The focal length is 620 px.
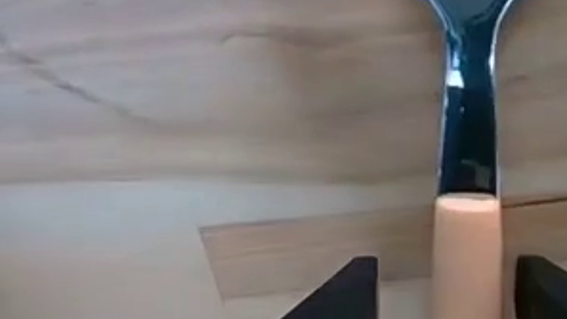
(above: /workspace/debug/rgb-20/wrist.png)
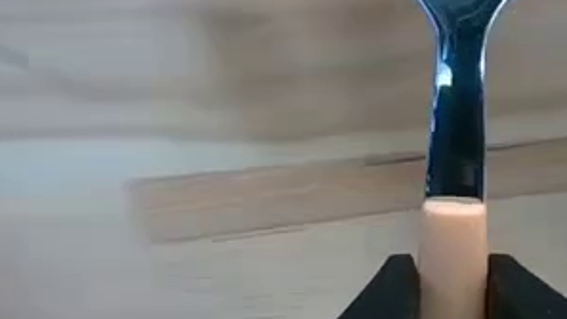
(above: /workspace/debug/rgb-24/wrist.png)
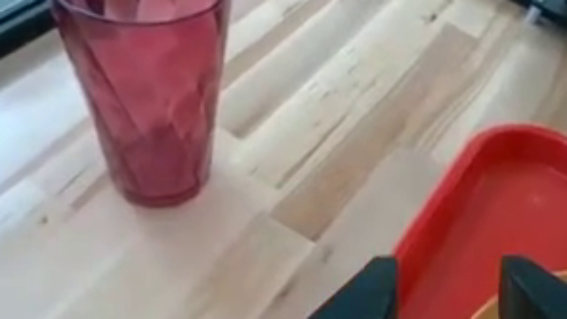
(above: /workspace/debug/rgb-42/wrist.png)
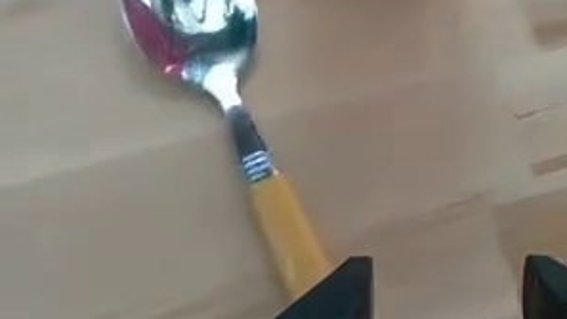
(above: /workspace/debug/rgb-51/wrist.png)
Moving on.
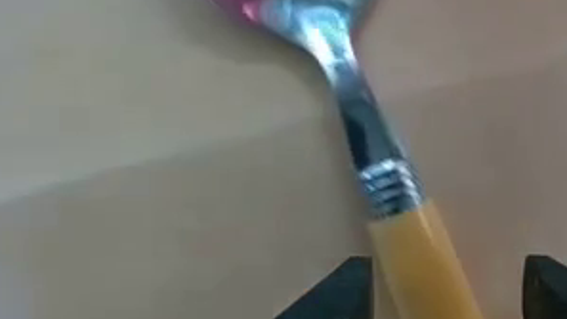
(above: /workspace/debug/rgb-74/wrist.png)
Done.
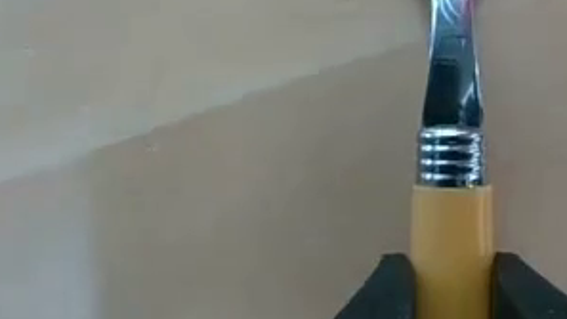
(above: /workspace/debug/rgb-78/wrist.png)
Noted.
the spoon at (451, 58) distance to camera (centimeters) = 9
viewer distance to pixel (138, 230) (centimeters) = 11
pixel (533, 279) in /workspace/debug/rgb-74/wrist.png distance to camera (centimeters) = 9
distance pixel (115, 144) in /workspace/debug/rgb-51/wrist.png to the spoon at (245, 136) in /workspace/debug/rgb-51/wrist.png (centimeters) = 4
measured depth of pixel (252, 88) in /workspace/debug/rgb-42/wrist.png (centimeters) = 51
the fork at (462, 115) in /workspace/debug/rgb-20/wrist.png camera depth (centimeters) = 9
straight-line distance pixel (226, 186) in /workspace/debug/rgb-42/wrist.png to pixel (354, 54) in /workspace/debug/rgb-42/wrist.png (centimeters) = 18
